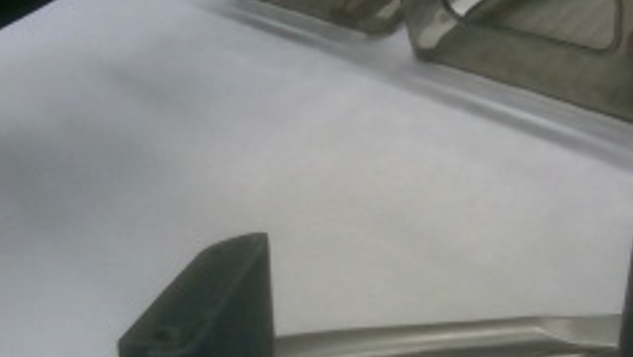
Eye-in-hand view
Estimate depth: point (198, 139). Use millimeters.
Estimated at 318 millimeters.
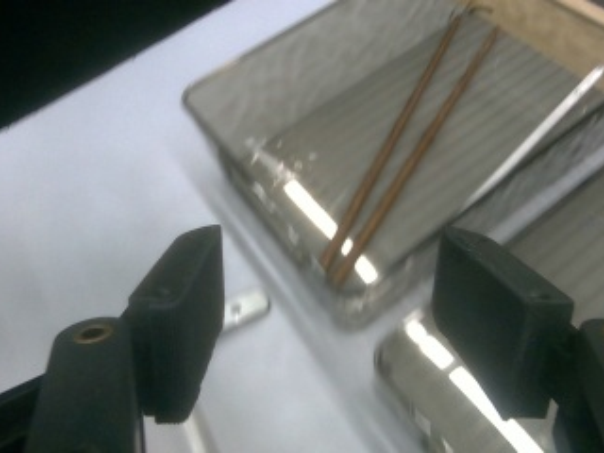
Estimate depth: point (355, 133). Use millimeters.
Estimated at 297 millimeters.
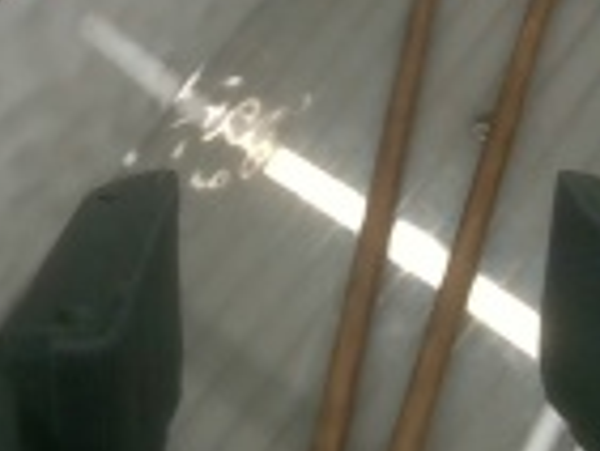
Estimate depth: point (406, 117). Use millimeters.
Estimated at 231 millimeters.
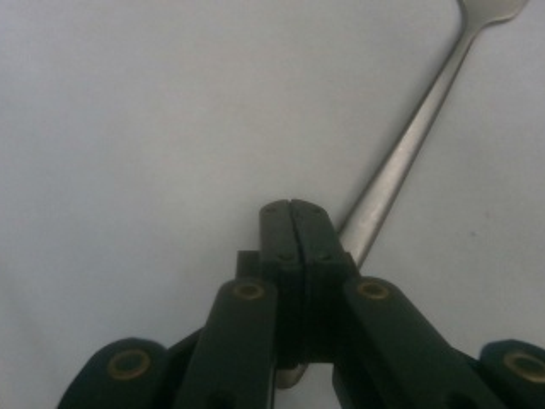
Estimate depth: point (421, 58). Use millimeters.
Estimated at 122 millimeters.
